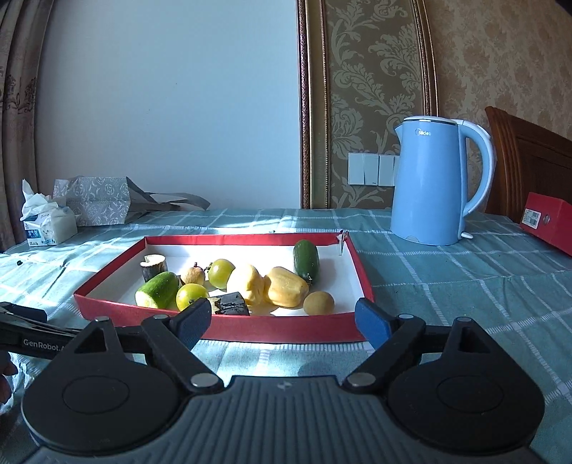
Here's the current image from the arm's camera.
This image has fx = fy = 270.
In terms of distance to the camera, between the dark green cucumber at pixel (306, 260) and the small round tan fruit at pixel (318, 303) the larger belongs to the dark green cucumber.
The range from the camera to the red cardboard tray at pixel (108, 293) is 28 cm.
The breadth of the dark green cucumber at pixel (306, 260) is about 3 cm.
